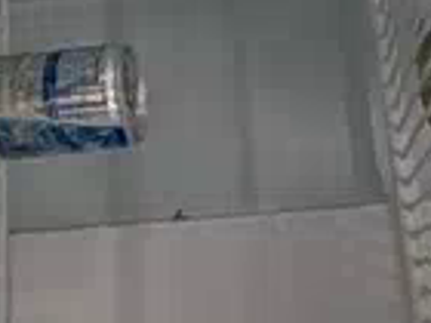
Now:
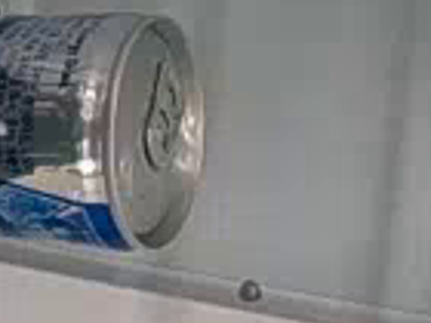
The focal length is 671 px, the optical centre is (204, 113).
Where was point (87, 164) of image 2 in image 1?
[112, 109]
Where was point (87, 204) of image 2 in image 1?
[114, 127]
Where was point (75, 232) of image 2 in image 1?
[107, 142]
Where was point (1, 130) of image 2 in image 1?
[65, 102]
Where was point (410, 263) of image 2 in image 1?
[266, 175]
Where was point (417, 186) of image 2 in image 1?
[261, 132]
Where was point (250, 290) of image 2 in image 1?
[178, 214]
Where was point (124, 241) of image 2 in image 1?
[128, 138]
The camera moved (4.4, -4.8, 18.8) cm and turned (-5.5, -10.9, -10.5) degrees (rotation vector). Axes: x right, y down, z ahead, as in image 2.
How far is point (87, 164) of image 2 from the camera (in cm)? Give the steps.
Same point in image 1: (112, 109)
Lens distortion: small
Without the rotation = (112, 109) rotated by (5.5, 10.9, 10.5) degrees = (248, 40)
Disparity in x = 248 - 87 = 161 px
Pixels from centre = 248 - 204 = 44 px
Depth = (focal length * move right - pixels from centre * move ahead) / disparity = (671 * 4.4 - 44 * 18.8) / 161 = (2952.4 - 827.2) / 161 = 2125.2 / 161 = 13.2 cm
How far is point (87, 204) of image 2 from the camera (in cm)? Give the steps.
Same point in image 1: (114, 127)
Lens distortion: small
Without the rotation = (114, 127) rotated by (5.5, 10.9, 10.5) degrees = (246, 58)
Disparity in x = 246 - 87 = 159 px
Pixels from centre = 246 - 204 = 42 px
Depth = (focal length * move right - pixels from centre * move ahead) / disparity = (671 * 4.4 - 42 * 18.8) / 159 = (2952.4 - 789.6) / 159 = 2162.8 / 159 = 13.6 cm
